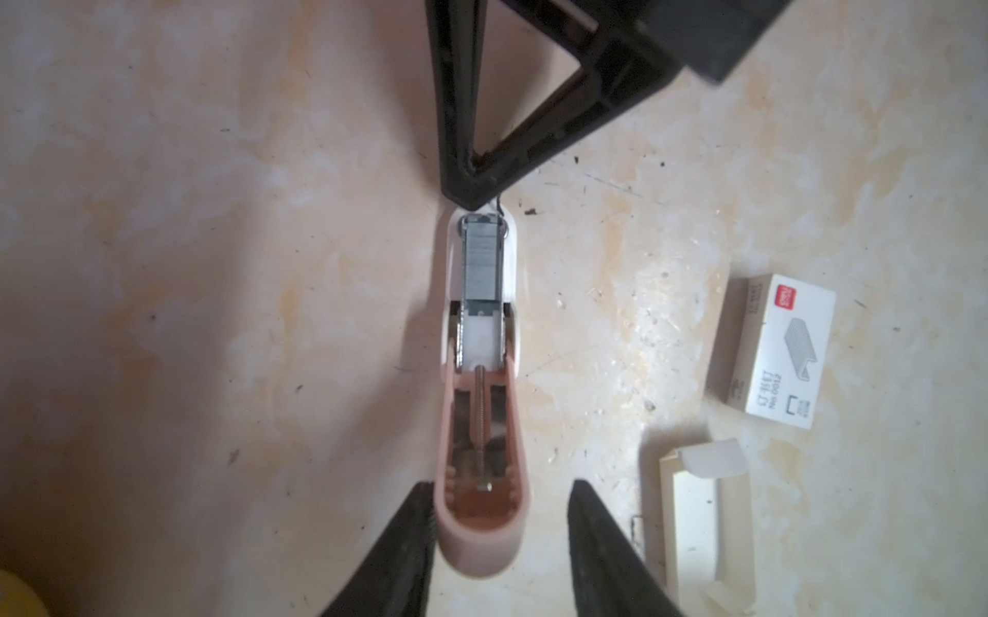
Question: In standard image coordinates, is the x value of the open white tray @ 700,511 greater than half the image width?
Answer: Yes.

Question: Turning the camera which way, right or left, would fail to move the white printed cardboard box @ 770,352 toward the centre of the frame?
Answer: Left.

